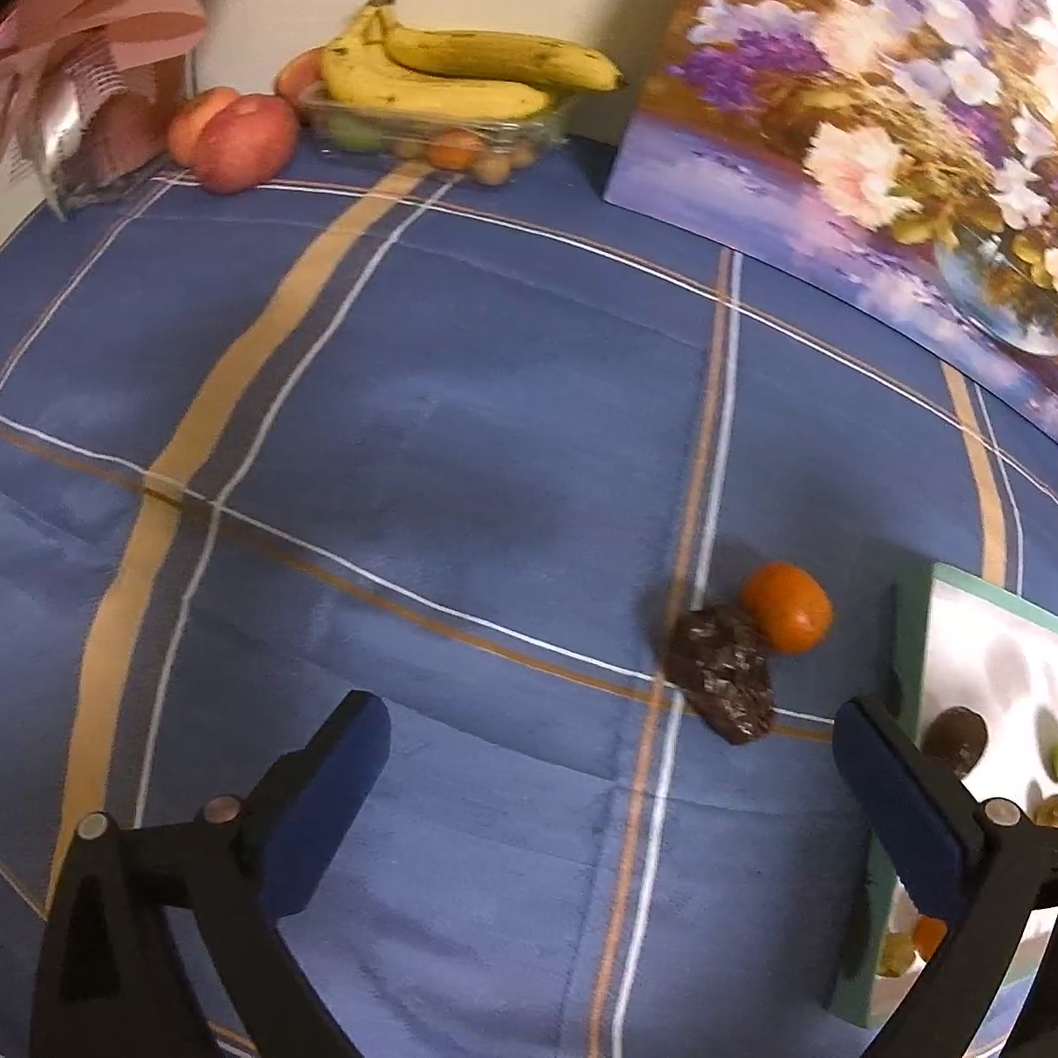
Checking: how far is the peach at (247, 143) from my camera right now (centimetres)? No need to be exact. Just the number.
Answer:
21
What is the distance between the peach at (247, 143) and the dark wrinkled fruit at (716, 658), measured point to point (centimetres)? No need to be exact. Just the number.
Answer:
40
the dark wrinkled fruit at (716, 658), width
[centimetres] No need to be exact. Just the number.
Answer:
4
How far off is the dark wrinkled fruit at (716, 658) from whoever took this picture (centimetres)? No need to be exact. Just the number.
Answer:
18
